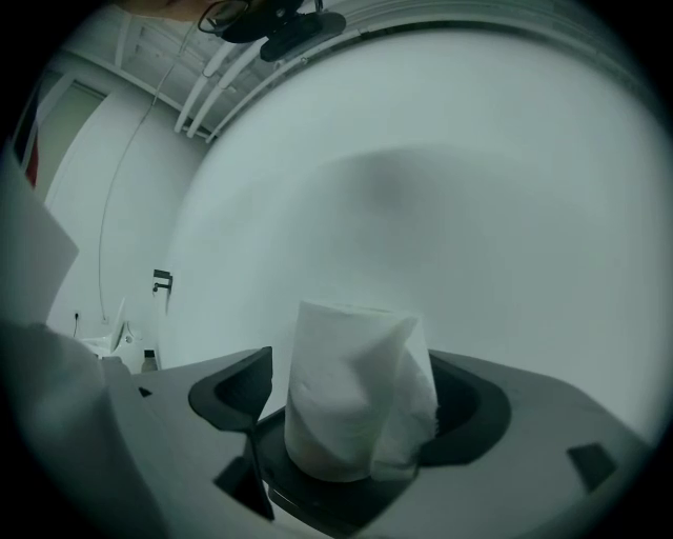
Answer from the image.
Let me know the depth of point (403, 312). I need it in centimeters. 12.0 cm
Is the camera more than 9 cm away from point (404, 299)? True or false? true
Which sits in front relative to the camera, point (276, 237) or point (423, 302)? point (423, 302)
whats closer to the camera point (474, 183) or point (314, 223) point (474, 183)
What's the camera's distance to point (247, 228) in centimeters? 25.6 cm
